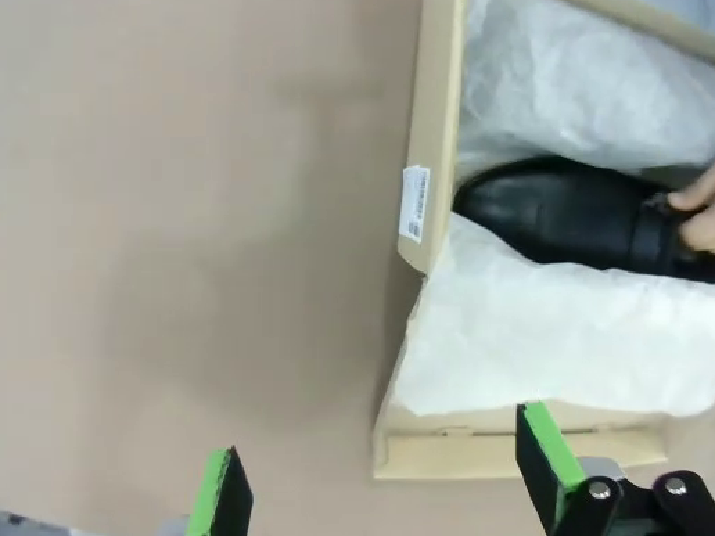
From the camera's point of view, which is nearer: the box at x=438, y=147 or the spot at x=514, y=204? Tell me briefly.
Pretty sure it's the box at x=438, y=147.

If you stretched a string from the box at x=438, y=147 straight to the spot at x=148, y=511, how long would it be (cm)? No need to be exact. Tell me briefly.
Looks like 45 cm.

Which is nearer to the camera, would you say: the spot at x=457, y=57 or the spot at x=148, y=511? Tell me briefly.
I'd say the spot at x=457, y=57.

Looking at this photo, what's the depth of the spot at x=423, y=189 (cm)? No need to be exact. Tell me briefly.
I'd say 32 cm.

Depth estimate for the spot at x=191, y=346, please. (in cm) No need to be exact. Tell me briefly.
Roughly 42 cm from the viewpoint.

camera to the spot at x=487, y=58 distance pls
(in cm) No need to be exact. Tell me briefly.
Close to 32 cm.

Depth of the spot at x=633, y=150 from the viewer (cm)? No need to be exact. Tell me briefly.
The spot at x=633, y=150 sits about 32 cm away.

